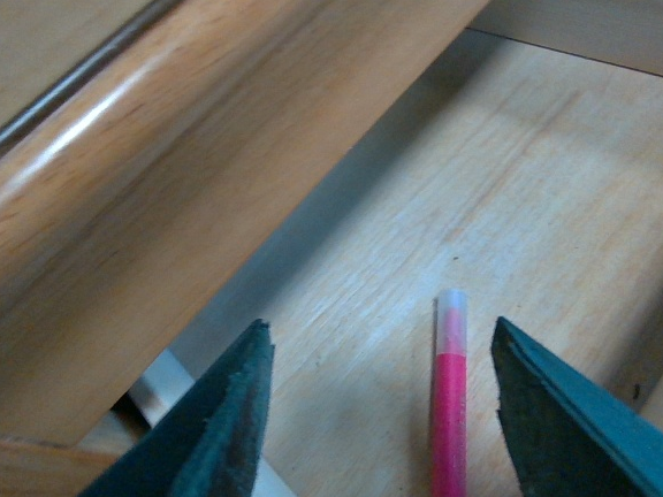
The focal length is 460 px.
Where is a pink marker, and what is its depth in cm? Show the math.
Position in the image: (450, 427)
Endpoints: (431, 403), (465, 403)
Apparent size = 465 - 431 = 34 px
Real size ≈ 1.7 cm
Distance = focal length × real size / apparent size = 460 × 1.7 / 34 = 23.0 cm
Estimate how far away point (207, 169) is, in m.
0.13
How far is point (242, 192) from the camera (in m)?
0.15
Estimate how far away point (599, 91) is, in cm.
30.6
